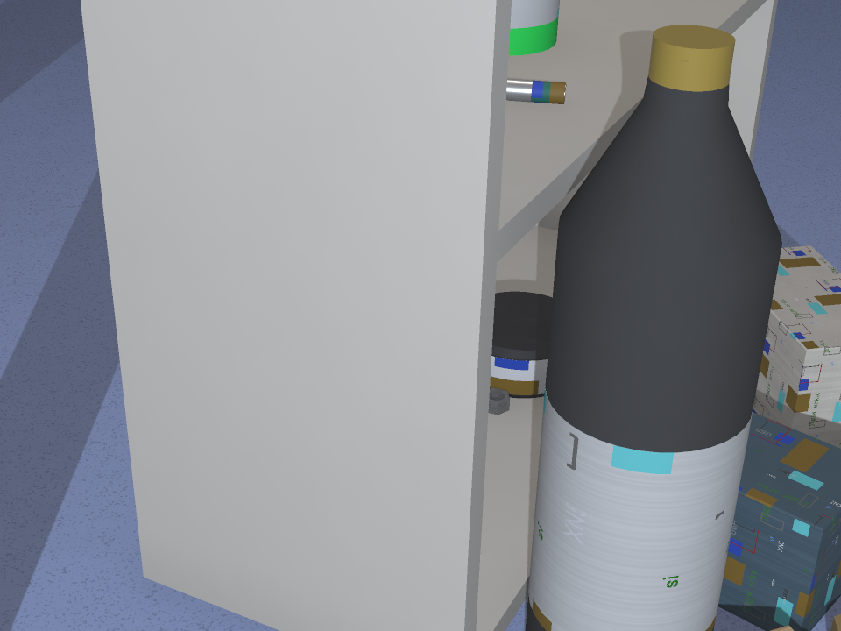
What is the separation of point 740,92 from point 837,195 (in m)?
0.270

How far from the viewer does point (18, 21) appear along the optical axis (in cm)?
152.7

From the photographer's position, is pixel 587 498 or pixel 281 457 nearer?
pixel 587 498

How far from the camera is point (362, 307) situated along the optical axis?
20.54 inches

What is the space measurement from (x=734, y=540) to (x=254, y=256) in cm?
28.1

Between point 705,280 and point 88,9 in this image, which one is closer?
point 705,280

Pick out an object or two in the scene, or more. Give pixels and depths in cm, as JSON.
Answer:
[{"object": "bottle", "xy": [653, 358], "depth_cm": 48.9}]

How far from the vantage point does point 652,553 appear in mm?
534

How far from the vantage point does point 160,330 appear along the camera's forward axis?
0.582m

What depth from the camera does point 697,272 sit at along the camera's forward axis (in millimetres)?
471

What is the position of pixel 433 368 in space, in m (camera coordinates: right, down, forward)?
(0.005, 0.022, 0.519)

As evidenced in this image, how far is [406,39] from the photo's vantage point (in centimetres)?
45.9

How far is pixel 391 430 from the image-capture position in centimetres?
54.4

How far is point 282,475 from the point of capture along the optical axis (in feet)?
1.925

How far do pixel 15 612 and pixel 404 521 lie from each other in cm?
22.1

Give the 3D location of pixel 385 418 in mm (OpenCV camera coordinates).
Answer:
(-15, 44, 542)

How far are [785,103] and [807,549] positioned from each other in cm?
82.1
